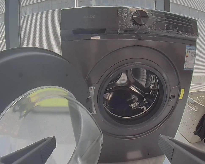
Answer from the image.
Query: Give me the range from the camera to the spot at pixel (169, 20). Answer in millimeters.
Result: 359 mm
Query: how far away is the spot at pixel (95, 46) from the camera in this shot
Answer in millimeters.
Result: 389 mm
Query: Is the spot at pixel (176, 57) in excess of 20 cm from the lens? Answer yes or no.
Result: yes
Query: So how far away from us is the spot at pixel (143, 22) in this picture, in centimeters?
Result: 35.6 cm
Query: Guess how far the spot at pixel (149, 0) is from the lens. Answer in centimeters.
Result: 85.9 cm
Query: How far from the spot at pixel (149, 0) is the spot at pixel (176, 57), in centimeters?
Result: 83.6 cm
